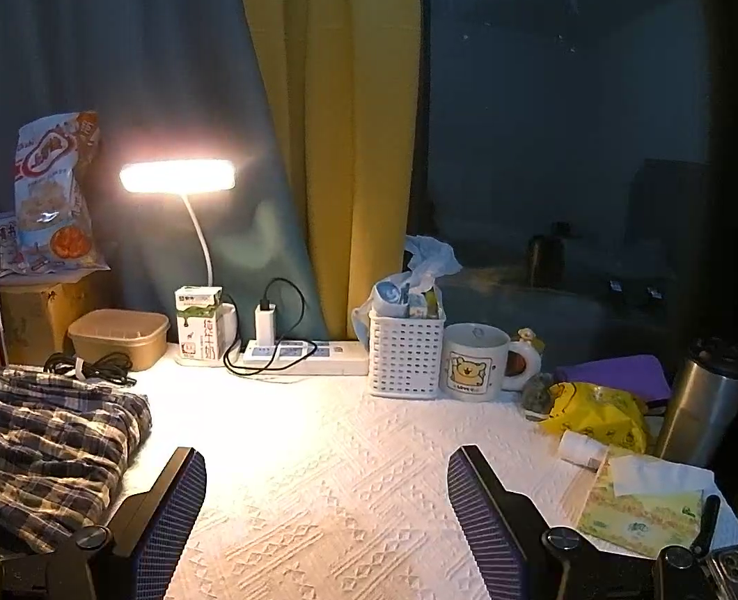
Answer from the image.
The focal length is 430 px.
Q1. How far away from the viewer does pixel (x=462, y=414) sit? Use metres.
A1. Around 0.535 metres.

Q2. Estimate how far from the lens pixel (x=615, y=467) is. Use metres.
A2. Close to 0.336 metres.

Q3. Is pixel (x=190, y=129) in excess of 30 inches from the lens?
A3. no

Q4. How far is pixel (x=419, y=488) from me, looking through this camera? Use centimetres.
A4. Looks like 40.2 centimetres.

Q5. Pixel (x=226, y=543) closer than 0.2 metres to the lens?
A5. no

